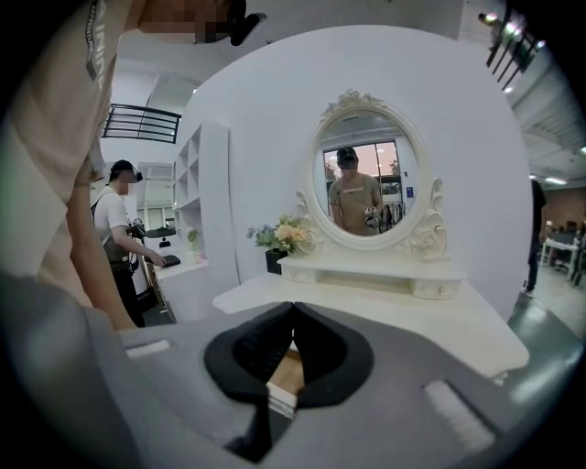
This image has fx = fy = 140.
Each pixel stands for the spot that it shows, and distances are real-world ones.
the spot at (368, 315) / the spot at (186, 184) distance: 190.5 centimeters
the spot at (224, 199) / the spot at (287, 200) distance: 63.6 centimeters
the spot at (255, 234) / the spot at (233, 192) distance: 50.1 centimeters
nearest to cam (the spot at (233, 192)|the spot at (255, 234)): The spot at (255, 234)
farther of the spot at (287, 200) and the spot at (224, 199): The spot at (224, 199)
